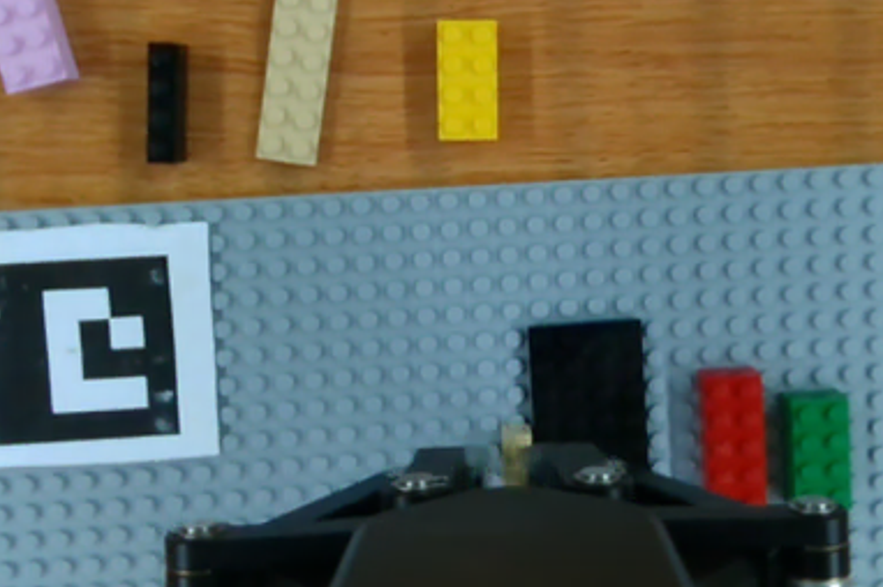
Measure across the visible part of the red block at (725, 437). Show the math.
Actual size ≈ 1.8 cm
Opposite edges: (700, 439), (767, 434)
Apparent size = √((767 - 700)² + (439 - 434)²) = 67 px
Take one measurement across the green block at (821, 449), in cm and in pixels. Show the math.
Actual size ≈ 1.7 cm
Opposite edges: (783, 451), (848, 448)
Apparent size = √((848 - 783)² + (451 - 448)²) = 65 px
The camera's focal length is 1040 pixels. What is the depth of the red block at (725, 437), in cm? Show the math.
Depth = focal length × actual size / apparent size = 1040 × 1.8 / 67 = 27.9 cm
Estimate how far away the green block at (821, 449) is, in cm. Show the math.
Depth = focal length × actual size / apparent size = 1040 × 1.7 / 65 = 27.2 cm
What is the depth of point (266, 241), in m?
0.287
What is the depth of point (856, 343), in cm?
29.7
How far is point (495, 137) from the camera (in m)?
0.280
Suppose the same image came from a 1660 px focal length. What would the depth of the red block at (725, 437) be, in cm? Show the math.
Depth = focal length × actual size / apparent size = 1660 × 1.8 / 67 = 44.6 cm
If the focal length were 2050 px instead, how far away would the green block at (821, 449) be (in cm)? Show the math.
Depth = focal length × actual size / apparent size = 2050 × 1.7 / 65 = 53.6 cm
